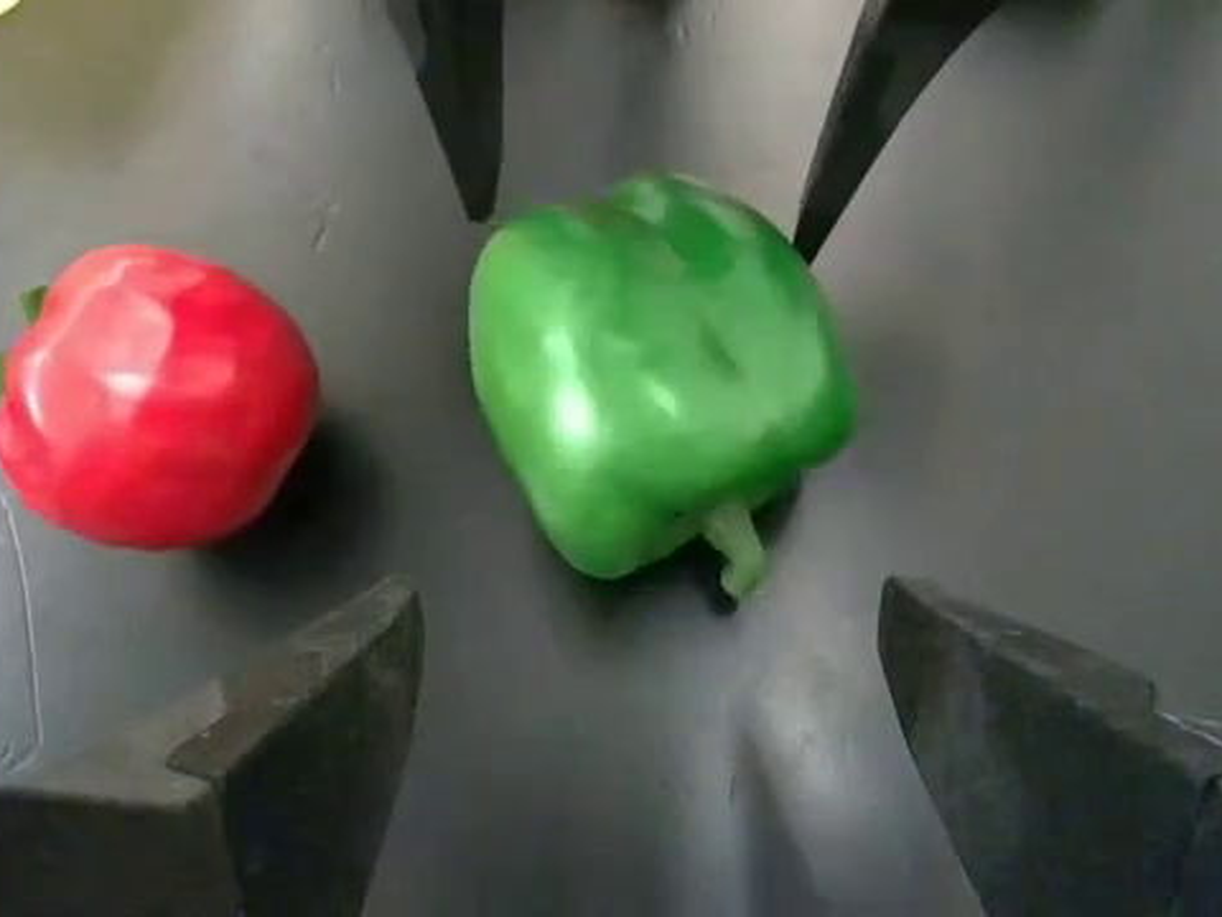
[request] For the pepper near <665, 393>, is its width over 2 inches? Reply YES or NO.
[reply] YES
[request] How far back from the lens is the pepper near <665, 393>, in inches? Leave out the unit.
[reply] 5.8
